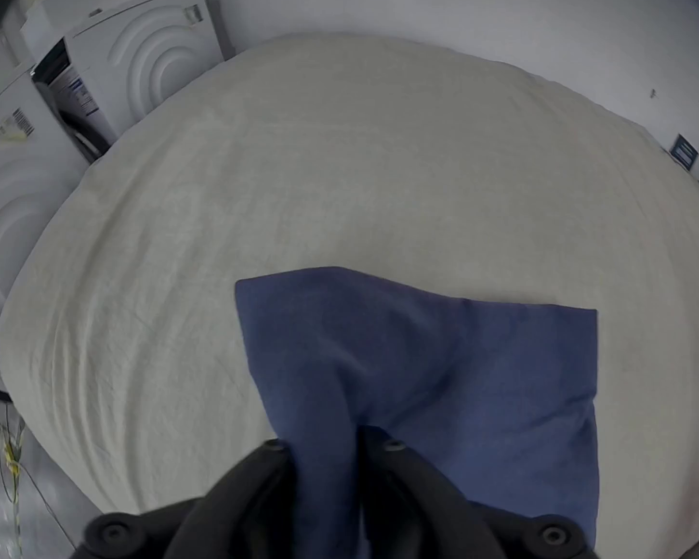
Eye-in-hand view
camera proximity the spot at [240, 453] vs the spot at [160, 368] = spot at [240, 453]
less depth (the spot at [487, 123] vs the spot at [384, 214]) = spot at [384, 214]
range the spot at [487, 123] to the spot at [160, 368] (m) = 0.472
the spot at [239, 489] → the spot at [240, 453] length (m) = 0.110
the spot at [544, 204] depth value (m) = 0.241
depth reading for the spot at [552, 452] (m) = 0.133
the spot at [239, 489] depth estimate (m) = 0.055
